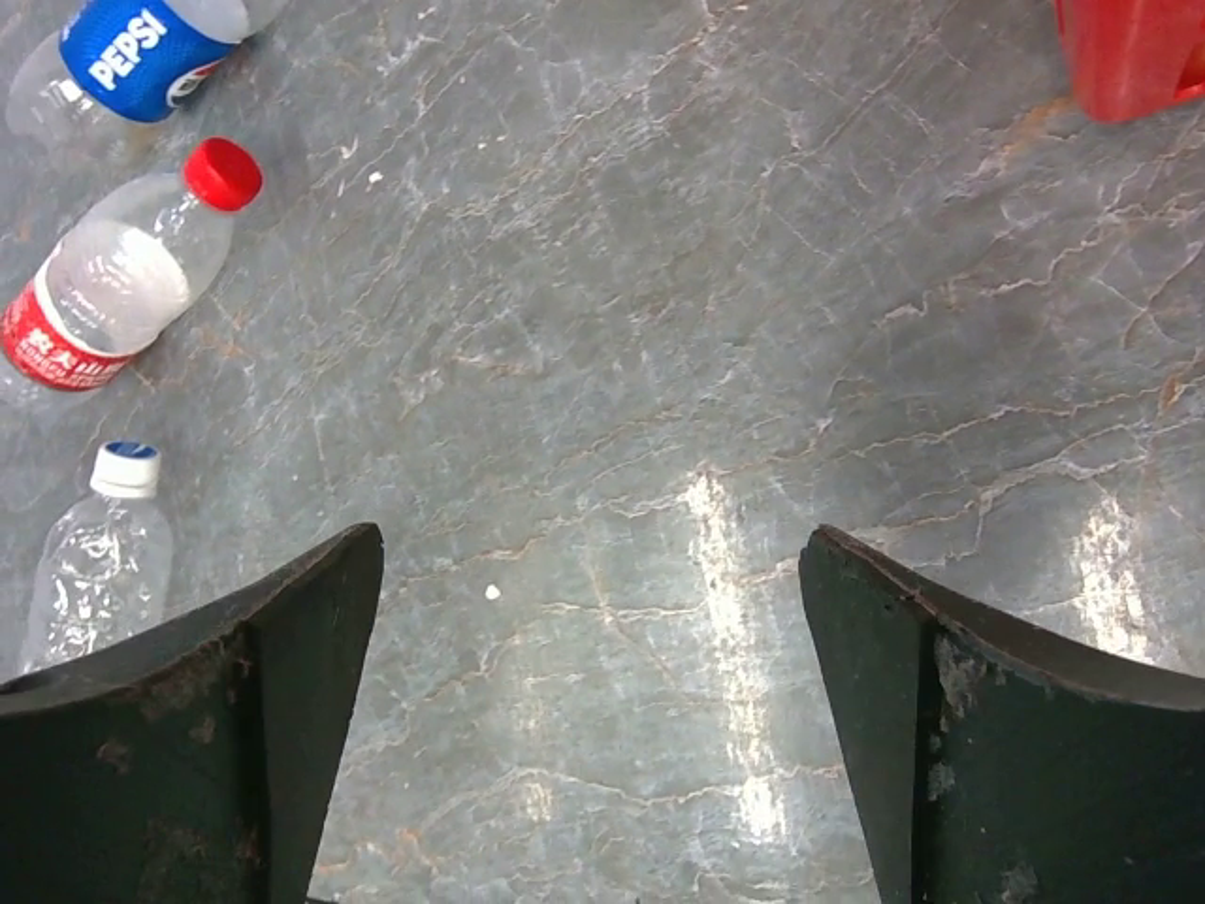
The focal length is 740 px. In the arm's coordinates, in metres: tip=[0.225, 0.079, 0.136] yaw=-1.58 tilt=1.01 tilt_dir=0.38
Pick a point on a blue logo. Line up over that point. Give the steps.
Blue logo: pixel (132, 51)
Spot straight below the gripper: (778, 506)
Gap right in the picture ≈ -0.305 m
Gap up in the picture ≈ 0.223 m
Picture right, in the arm's axes = (cos(yaw), sin(yaw)) = (cos(-1.58), sin(-1.58)) = (-0.009, -1.000)
Picture up, in the arm's axes = (-sin(yaw), cos(yaw)) = (1.000, -0.009)
Move = gap right × picture right + gap up × picture up = -0.305 × (-0.009, -1.000) + 0.223 × (1.000, -0.009) = (0.226, 0.303) m
Target = tip + move = (0.225, 0.079) + (0.226, 0.303) = (0.451, 0.382) m
Length of the move = √(0.226² + 0.303²) = 0.378 m
Already lined up (within 0.02 m)? 0.378 ≥ 0.02, so no
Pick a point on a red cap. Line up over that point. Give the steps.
Red cap: pixel (223, 177)
Spot straight below the gripper: (778, 506)
Gap right in the picture ≈ -0.248 m
Gap up in the picture ≈ 0.152 m
Picture right, in the arm's axes = (cos(yaw), sin(yaw)) = (cos(-1.58), sin(-1.58)) = (-0.009, -1.000)
Picture up, in the arm's axes = (-sin(yaw), cos(yaw)) = (1.000, -0.009)
Move = gap right × picture right + gap up × picture up = -0.248 × (-0.009, -1.000) + 0.152 × (1.000, -0.009) = (0.154, 0.247) m
Target = tip + move = (0.225, 0.079) + (0.154, 0.247) = (0.379, 0.326) m
Length of the move = √(0.154² + 0.247²) = 0.291 m
Already lined up (within 0.02 m)? 0.291 ≥ 0.02, so no
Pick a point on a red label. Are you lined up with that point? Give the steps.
Red label: pixel (40, 349)
Spot straight below the gripper: (778, 506)
Gap right in the picture ≈ -0.390 m
Gap up in the picture ≈ 0.082 m
Picture right, in the arm's axes = (cos(yaw), sin(yaw)) = (cos(-1.58), sin(-1.58)) = (-0.009, -1.000)
Picture up, in the arm's axes = (-sin(yaw), cos(yaw)) = (1.000, -0.009)
Move = gap right × picture right + gap up × picture up = -0.390 × (-0.009, -1.000) + 0.082 × (1.000, -0.009) = (0.086, 0.389) m
Target = tip + move = (0.225, 0.079) + (0.086, 0.389) = (0.311, 0.468) m
Length of the move = √(0.086² + 0.389²) = 0.398 m
Lined up (within 0.02 m)? 0.398 ≥ 0.02, so no
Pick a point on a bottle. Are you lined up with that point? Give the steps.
Bottle: pixel (106, 554)
Spot straight below the gripper: (778, 506)
Gap right in the picture ≈ -0.372 m
Gap up in the picture ≈ -0.032 m
Picture right, in the arm's axes = (cos(yaw), sin(yaw)) = (cos(-1.58), sin(-1.58)) = (-0.009, -1.000)
Picture up, in the arm's axes = (-sin(yaw), cos(yaw)) = (1.000, -0.009)
Move = gap right × picture right + gap up × picture up = -0.372 × (-0.009, -1.000) + (-0.032) × (1.000, -0.009) = (-0.029, 0.372) m
Target = tip + move = (0.225, 0.079) + (-0.029, 0.372) = (0.196, 0.451) m
Length of the move = √((-0.029)² + 0.372²) = 0.373 m
Lined up (within 0.02 m)? 0.373 ≥ 0.02, so no
